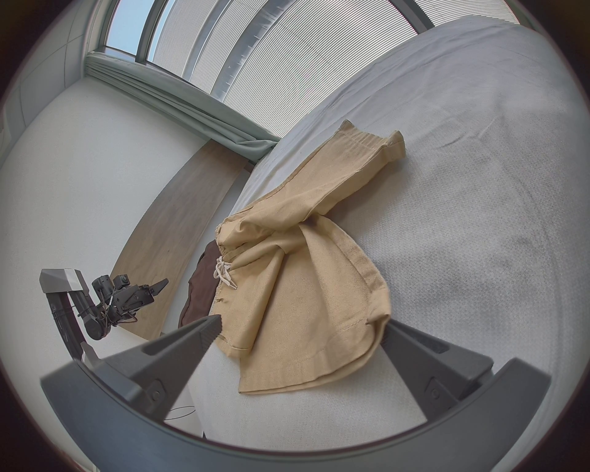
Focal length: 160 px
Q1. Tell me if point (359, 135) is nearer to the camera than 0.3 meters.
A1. Yes.

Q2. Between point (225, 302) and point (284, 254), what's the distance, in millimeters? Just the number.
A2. 205

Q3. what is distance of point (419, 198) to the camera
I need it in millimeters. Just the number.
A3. 106

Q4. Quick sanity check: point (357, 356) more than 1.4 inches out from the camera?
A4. Yes.

